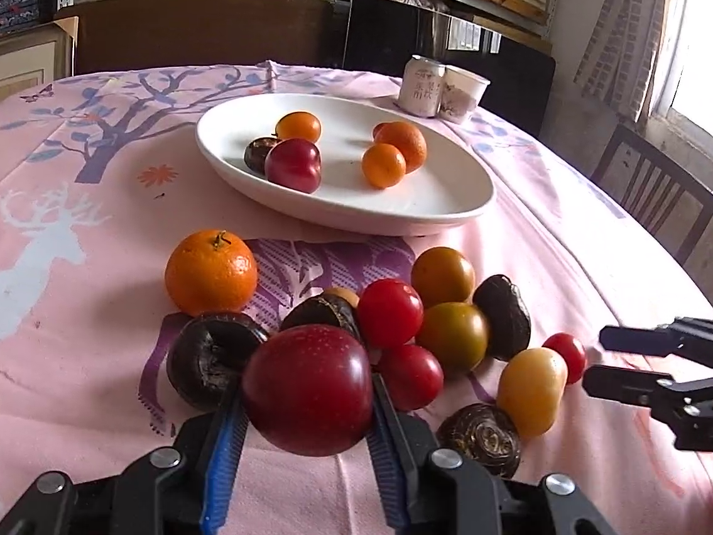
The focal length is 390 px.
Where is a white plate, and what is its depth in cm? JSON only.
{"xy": [451, 190], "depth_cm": 32.4}
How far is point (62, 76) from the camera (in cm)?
86.1
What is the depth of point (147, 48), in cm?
95.7
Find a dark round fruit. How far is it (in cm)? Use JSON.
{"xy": [213, 349], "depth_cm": 14.4}
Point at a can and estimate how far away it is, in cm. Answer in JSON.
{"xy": [419, 96], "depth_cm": 50.9}
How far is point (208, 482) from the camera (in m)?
0.072
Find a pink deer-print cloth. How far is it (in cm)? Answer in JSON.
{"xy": [21, 360], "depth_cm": 15.0}
